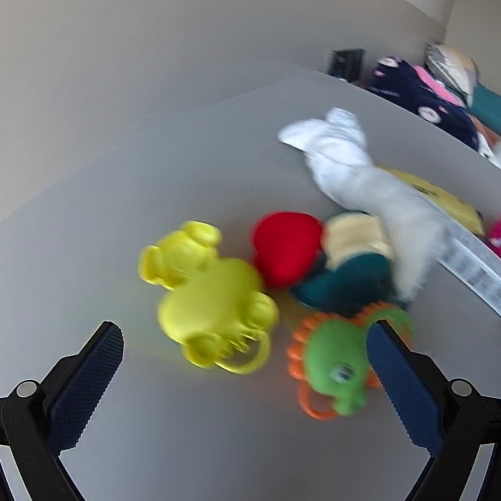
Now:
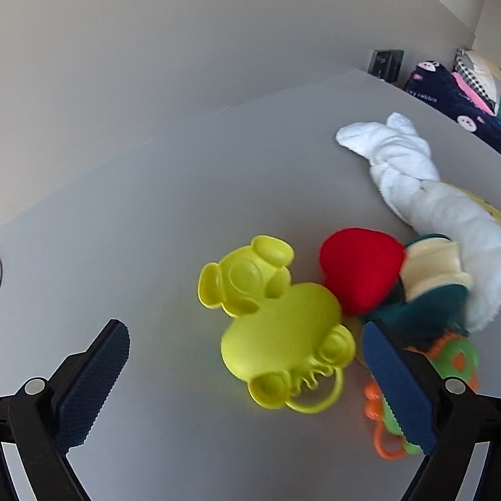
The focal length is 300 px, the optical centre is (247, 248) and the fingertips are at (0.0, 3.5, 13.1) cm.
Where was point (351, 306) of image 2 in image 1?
[275, 277]
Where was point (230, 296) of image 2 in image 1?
[166, 273]
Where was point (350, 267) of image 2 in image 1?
[275, 245]
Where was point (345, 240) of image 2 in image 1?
[269, 221]
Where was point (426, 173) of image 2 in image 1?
[355, 159]
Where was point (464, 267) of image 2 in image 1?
[388, 239]
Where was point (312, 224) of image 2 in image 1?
[250, 213]
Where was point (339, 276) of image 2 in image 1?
[266, 253]
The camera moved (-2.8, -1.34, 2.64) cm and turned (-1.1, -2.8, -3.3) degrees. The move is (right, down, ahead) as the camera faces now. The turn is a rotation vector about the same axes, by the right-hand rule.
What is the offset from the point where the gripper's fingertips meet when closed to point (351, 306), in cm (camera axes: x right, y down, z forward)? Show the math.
Match in image 1: (275, 277)
Lens distortion: too large to triangulate
Depth by eye ≈ 13.7 cm
Right of the camera ≈ 5.1 cm
Down from the camera ≈ 2.8 cm
From the fingertips = (right, down, depth) - fingertips = (5.1, 2.8, 13.7) - (0.0, 3.5, 13.1) = (5.1, -0.7, 0.6) cm
Between the fingers? no
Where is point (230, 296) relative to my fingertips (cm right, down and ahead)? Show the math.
Match in image 1: (166, 273)
Lens distortion: small
Without the rotation = (166, 273) rotated by (1.1, 2.8, 3.3) degrees = (181, 263)
Parallax in x = 181 - 230 = -49 px
Pixels from centre = 181 - 247 = -66 px
Depth = (focal length · move right - pixels from centre · move ahead) / parallax = (300 · (-2.8) - (-66) · 2.64) / (-49) = (-840 - (-174.24)) / (-49) = -665.76 / (-49) = 13.6 cm
Right of the camera = (x - centre x) · depth / focal length = (230 - 247) · 13.6 / 300 = -0.8 cm
Down from the camera = (y - centre y) · depth / focal length = (296 - 248) · 13.6 / 300 = 2.2 cm
From the fingertips = (right, down, depth) - fingertips = (-0.8, 2.2, 13.6) - (0.0, 3.5, 13.1) = (-0.8, -1.3, 0.5) cm
Between the fingers? maybe
